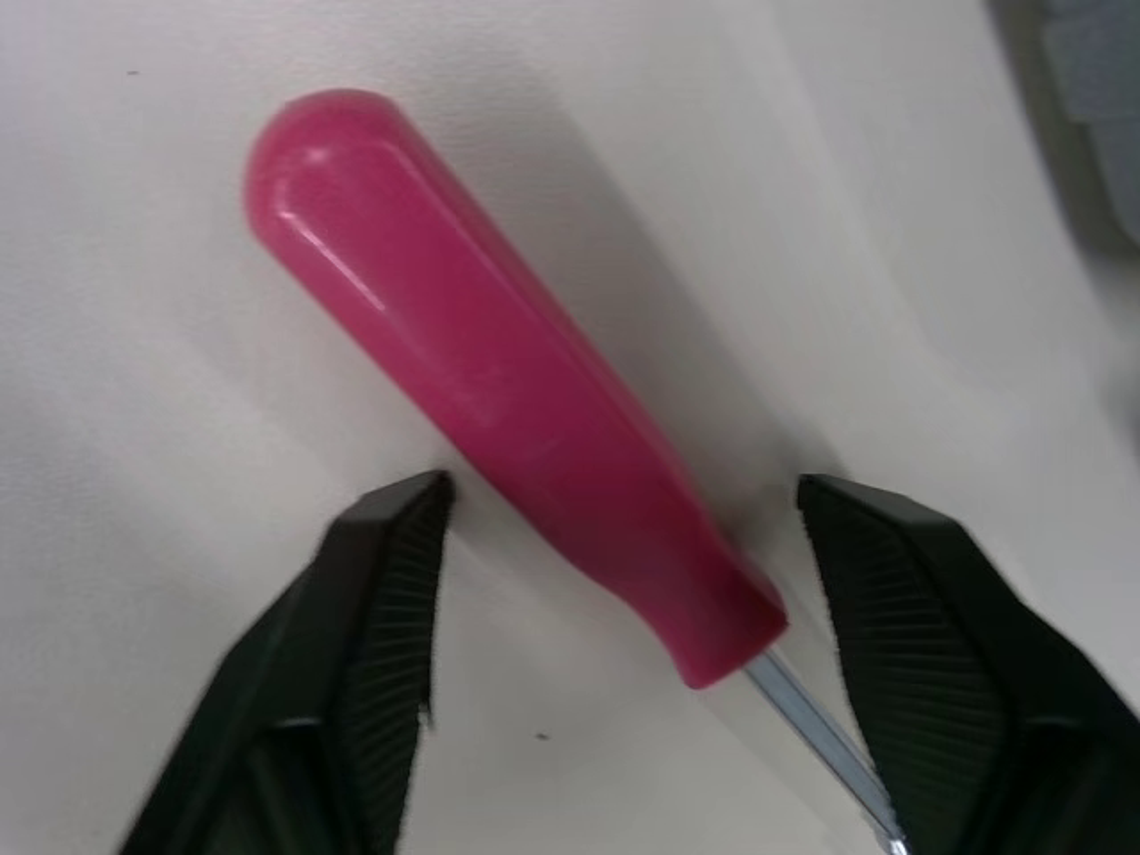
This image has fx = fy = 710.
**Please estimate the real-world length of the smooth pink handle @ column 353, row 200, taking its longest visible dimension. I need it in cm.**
8.6 centimetres.

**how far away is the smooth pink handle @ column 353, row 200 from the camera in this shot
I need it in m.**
0.070 metres.

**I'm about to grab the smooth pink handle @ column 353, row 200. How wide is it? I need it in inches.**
0.7 inches.

